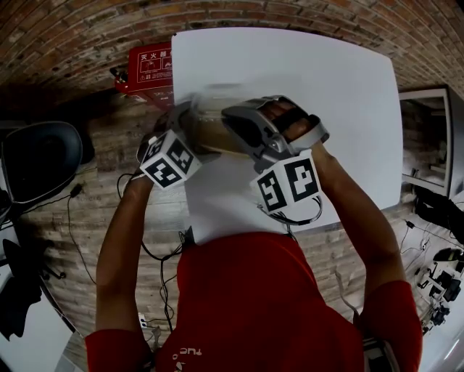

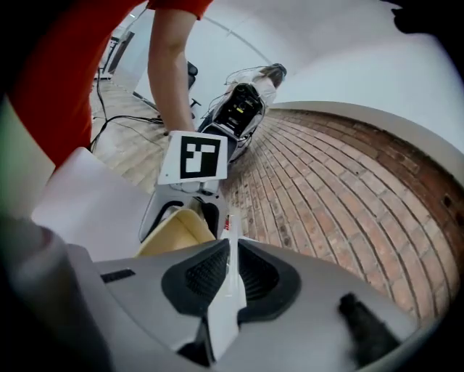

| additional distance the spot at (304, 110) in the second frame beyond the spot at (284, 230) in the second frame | 36.9 cm |
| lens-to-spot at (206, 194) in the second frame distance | 18.1 cm |
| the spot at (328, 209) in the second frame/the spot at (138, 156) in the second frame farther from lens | the spot at (138, 156) in the second frame |
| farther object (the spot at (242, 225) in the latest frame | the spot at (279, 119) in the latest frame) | the spot at (279, 119) in the latest frame |
